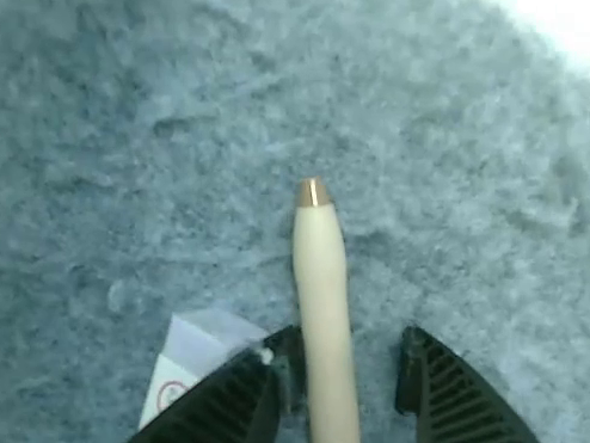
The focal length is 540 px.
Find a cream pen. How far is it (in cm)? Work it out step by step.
Position in the image: (324, 280)
Endpoints: (305, 356), (353, 352)
Apparent size = √((353 - 305)² + (356 - 352)²) = 48 px
True size ≈ 1.0 cm
Distance from the camera = focal length · true size / apparent size = 540 · 1.0 / 48 = 11.2 cm
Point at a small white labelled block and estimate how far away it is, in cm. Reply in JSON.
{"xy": [189, 368], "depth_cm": 11.7}
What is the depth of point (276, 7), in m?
0.104
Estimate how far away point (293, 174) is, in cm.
11.1
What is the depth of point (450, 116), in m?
0.108
